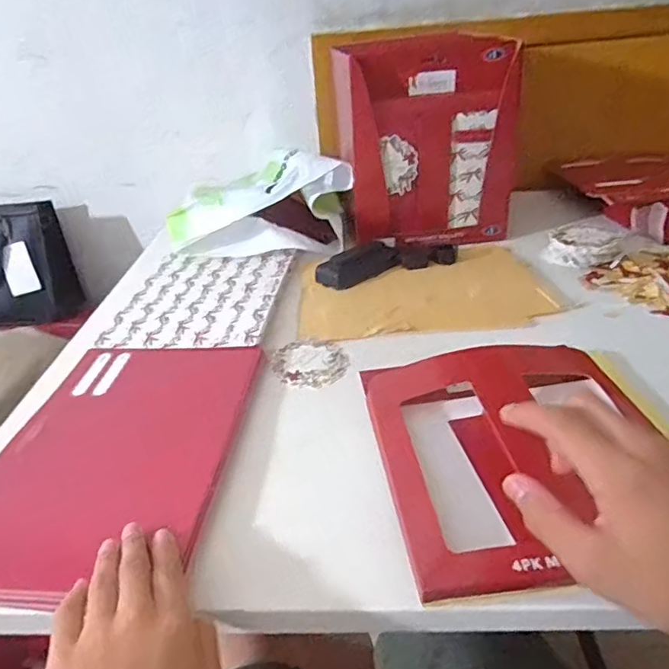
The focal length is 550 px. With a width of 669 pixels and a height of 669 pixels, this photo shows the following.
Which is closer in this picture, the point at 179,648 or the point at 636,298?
the point at 179,648

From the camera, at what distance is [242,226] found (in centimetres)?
72.4

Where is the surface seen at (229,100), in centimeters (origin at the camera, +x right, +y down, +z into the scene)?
(-17.5, -39.0, 90.9)

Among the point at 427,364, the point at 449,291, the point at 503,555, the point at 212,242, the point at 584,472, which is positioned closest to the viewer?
the point at 584,472

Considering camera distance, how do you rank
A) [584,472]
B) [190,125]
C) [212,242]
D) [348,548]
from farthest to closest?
[190,125] → [212,242] → [348,548] → [584,472]

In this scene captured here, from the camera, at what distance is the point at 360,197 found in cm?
70.0

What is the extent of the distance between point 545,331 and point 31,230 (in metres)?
0.807

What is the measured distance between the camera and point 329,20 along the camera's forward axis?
848mm

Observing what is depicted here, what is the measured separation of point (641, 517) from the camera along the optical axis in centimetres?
23.4

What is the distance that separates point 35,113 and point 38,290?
316 mm

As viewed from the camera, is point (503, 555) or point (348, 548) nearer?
point (503, 555)

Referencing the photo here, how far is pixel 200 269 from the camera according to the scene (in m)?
0.697

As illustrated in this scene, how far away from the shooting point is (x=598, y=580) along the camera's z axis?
24.1 centimetres

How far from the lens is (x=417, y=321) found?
1.864 feet

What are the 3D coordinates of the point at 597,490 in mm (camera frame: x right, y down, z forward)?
(115, 68, 246)

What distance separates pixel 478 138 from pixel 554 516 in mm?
534

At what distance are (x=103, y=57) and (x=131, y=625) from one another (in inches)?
35.98

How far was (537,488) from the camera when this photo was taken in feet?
0.875

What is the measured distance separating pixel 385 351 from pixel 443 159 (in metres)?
0.291

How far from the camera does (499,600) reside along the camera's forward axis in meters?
0.307

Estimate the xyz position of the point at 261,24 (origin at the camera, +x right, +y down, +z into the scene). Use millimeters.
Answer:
(-114, -488, 855)

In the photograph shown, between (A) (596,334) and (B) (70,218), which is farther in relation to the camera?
(B) (70,218)

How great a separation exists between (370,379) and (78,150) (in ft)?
2.480
